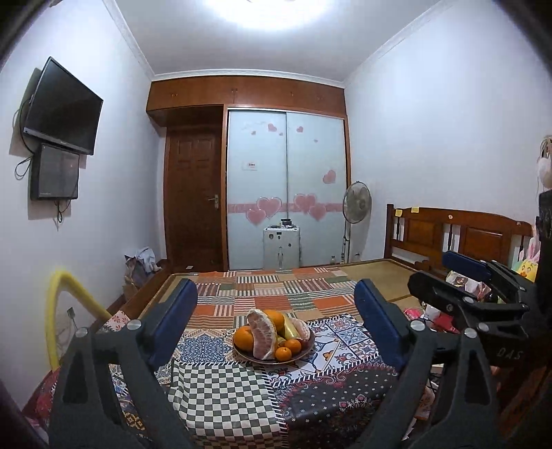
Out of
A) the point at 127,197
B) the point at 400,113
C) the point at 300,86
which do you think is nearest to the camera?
the point at 400,113

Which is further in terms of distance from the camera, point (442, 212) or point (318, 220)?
point (318, 220)

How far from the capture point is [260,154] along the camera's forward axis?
7.582 ft

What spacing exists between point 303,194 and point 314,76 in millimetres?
1590

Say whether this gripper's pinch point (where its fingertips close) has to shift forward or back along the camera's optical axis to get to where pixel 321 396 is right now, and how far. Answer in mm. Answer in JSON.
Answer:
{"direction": "forward", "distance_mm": 141}

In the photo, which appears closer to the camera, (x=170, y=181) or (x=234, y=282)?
(x=234, y=282)

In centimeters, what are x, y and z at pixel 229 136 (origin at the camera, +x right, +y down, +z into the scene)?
(-52.8, -97.4, 222.7)

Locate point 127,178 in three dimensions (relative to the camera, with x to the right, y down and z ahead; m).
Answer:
(-1.512, -0.449, 1.731)

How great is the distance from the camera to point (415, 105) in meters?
1.257

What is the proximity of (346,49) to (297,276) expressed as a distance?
229.2cm

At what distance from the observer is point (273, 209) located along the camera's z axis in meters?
2.387

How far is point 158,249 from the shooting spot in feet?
8.693

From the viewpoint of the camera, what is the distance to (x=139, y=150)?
1963 mm

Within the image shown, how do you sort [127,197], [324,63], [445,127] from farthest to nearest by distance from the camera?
[324,63] → [127,197] → [445,127]

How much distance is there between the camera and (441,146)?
43.02 inches

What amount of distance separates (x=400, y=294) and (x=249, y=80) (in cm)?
263.3

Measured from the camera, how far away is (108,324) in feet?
1.706

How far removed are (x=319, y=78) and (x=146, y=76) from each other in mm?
2192

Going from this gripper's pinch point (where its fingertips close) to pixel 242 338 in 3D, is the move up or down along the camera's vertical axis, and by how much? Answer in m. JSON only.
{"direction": "down", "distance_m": 0.212}

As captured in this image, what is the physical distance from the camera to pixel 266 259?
206.3 cm

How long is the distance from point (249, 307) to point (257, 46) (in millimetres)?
2345

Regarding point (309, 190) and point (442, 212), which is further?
point (309, 190)

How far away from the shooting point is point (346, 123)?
2418mm

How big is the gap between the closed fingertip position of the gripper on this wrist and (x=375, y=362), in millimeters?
401

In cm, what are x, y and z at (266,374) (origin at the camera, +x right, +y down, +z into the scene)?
(-1.9, 30.3, 34.6)

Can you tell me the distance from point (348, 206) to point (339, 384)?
1.818 metres

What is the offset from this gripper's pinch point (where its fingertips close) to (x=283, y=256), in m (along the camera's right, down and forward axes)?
(0.067, 0.289, 1.916)
